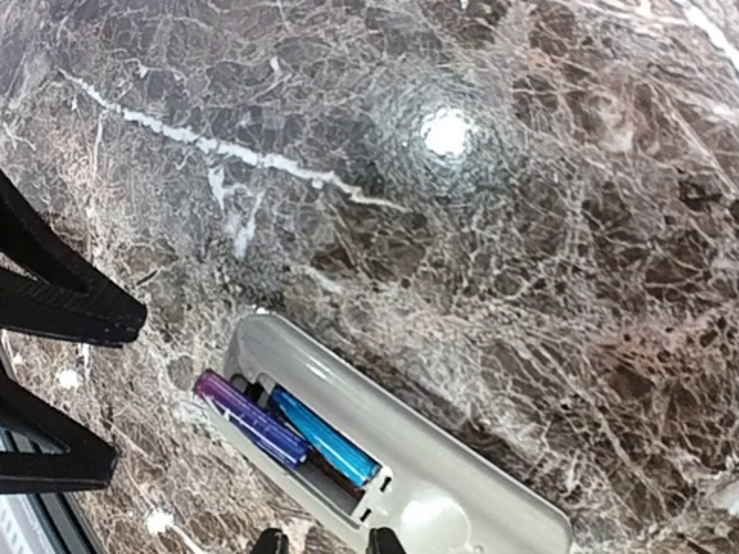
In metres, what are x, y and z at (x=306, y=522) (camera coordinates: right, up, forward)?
(-0.022, -0.091, 0.180)

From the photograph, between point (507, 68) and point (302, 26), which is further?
point (302, 26)

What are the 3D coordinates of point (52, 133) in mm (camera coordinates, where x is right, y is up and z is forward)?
(-205, 95, 290)

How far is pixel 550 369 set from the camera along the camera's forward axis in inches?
5.76

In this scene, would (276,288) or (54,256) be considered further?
(276,288)

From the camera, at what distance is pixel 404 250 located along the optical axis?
171mm

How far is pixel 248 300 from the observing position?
200 millimetres

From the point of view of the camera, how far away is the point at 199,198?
0.217 m

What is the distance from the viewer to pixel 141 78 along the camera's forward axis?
246mm

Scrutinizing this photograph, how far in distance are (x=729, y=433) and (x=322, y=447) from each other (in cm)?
12.2

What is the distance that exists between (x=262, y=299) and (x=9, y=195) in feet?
0.337

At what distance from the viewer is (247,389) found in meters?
0.169

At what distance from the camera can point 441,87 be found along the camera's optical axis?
6.63 inches

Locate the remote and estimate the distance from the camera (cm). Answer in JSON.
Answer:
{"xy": [464, 507], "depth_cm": 13.4}

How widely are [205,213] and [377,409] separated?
117mm

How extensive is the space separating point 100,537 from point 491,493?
0.229 metres

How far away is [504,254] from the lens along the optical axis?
0.156 metres

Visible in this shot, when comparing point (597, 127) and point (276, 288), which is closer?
point (597, 127)
